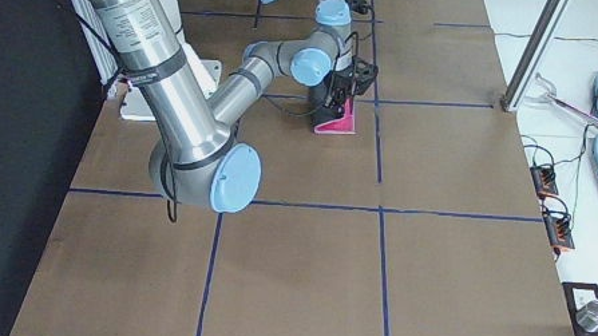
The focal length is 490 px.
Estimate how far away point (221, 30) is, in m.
1.656
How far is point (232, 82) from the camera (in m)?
1.040
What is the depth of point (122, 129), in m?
1.396
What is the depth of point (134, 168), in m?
1.312
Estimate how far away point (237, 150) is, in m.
0.801
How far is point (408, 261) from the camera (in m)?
1.151
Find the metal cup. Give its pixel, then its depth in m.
(593, 316), 1.077 m
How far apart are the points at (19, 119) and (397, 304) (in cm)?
97.8
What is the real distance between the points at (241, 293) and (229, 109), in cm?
40.2
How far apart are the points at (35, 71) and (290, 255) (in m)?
0.778
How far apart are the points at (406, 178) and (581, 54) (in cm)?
100.2
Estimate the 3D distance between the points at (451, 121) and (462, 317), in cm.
61.1
